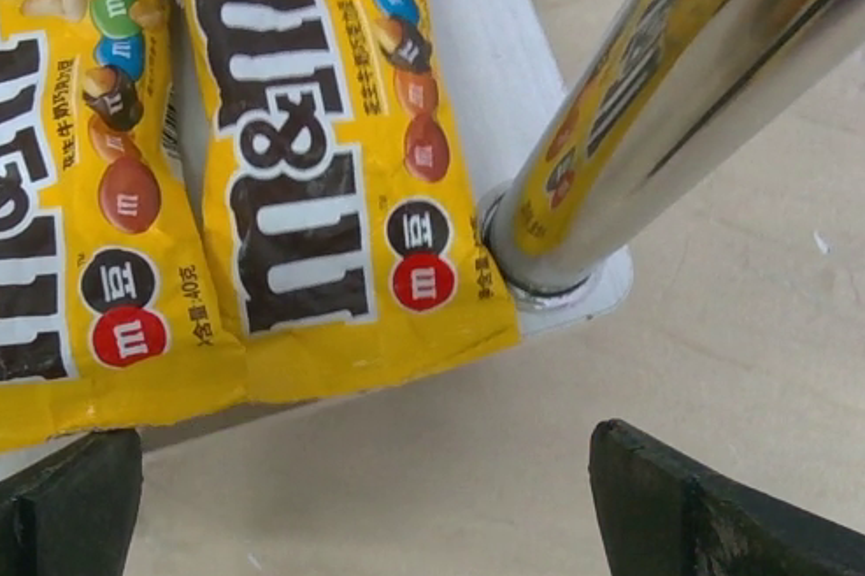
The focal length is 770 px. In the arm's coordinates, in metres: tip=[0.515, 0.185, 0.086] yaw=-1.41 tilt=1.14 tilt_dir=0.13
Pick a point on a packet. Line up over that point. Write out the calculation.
Packet: pixel (367, 302)
Spot straight below the gripper: (352, 472)
Error right in the image ≈ 0.000 m
Error up in the image ≈ 0.023 m
Image right, in the arm's axes = (cos(yaw), sin(yaw)) = (cos(-1.41), sin(-1.41)) = (0.160, -0.987)
Image up, in the arm's axes = (-sin(yaw), cos(yaw)) = (0.987, 0.160)
Move = error right · image right + error up · image up = 0.000 · (0.160, -0.987) + 0.023 · (0.987, 0.160) = (0.023, 0.004) m
New position = tip + move = (0.515, 0.185) + (0.023, 0.004) = (0.538, 0.189) m
Length of the move = √(0.023² + 0.004²) = 0.023 m
Lined up to begin with (within 0.02 m)? 0.023 ≥ 0.02, so no
